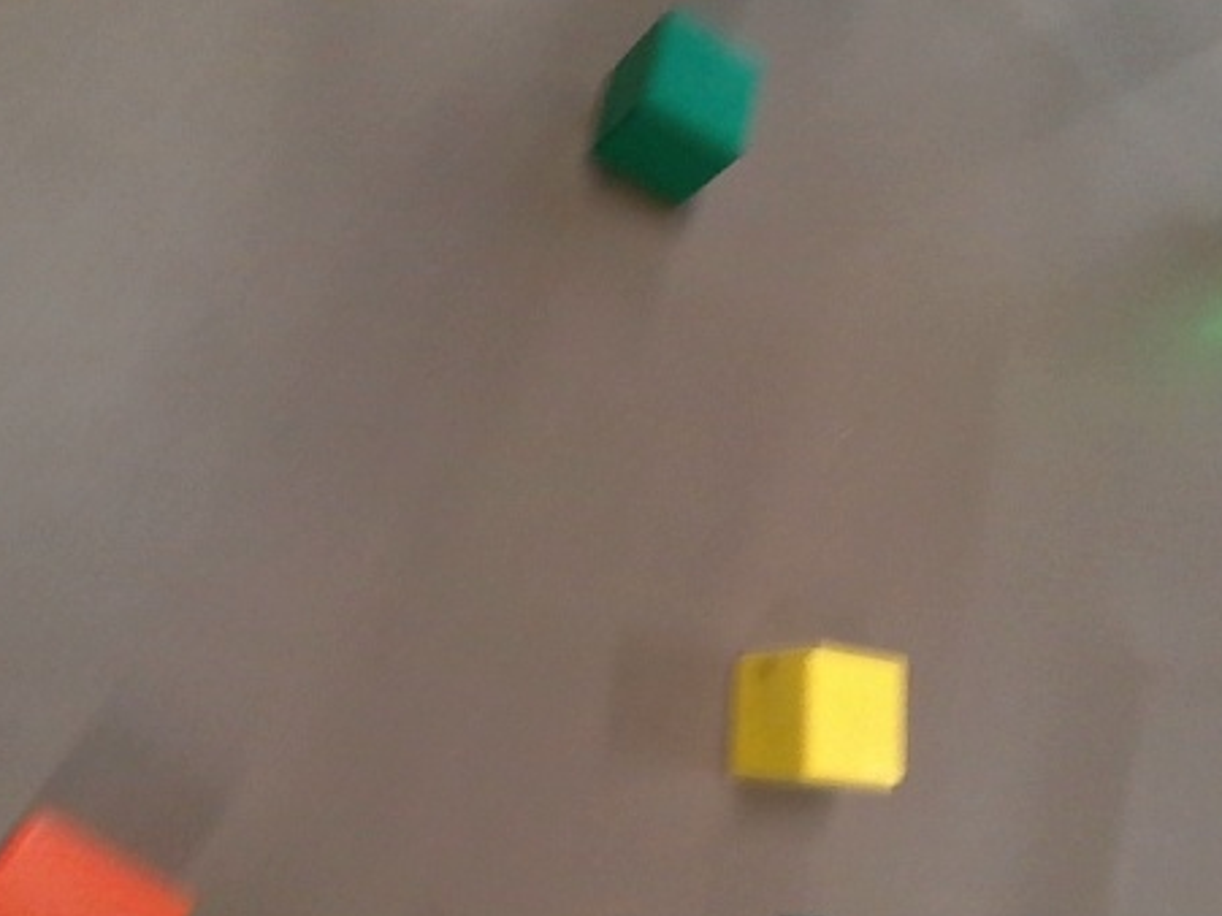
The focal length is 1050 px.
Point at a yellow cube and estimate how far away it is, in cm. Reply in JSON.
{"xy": [819, 711], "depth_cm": 40.4}
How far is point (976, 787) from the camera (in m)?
0.504
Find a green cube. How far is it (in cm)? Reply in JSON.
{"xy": [681, 98], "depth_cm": 43.1}
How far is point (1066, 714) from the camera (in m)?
0.545
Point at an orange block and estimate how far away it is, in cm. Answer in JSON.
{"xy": [60, 884], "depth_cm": 27.8}
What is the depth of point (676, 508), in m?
0.451
